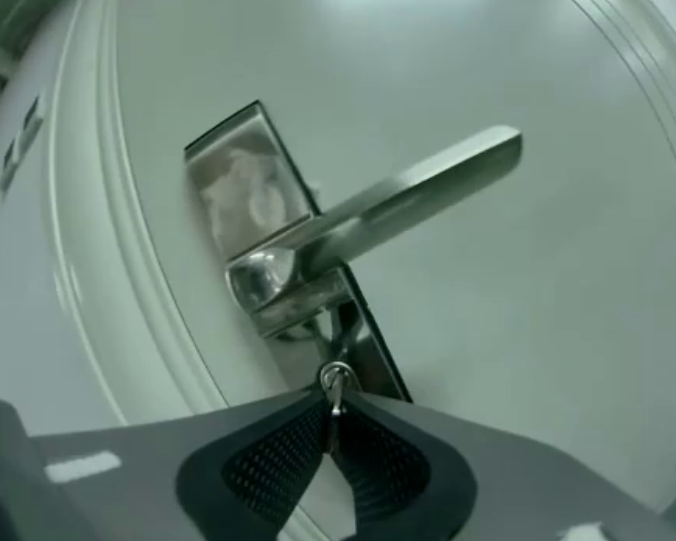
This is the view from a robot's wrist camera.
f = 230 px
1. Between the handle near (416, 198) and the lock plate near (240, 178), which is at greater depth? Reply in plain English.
It's the lock plate.
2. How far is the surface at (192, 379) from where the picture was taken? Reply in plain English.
The surface at (192, 379) sits about 0.147m away.
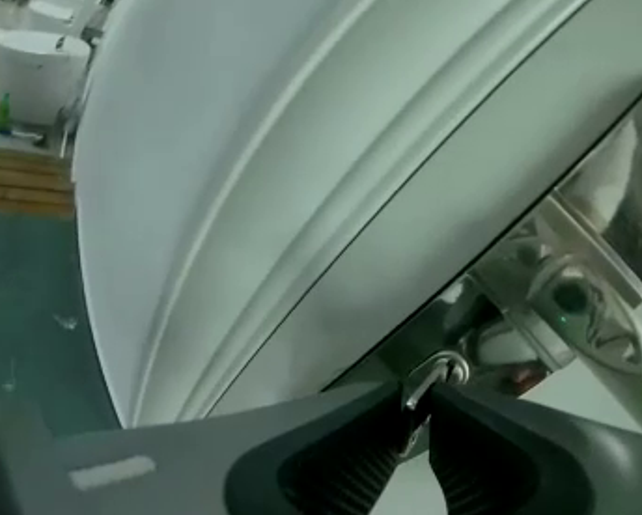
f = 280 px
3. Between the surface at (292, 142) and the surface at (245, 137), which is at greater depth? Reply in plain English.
It's the surface at (245, 137).
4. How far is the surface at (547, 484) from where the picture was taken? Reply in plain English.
The surface at (547, 484) sits about 0.035m away.
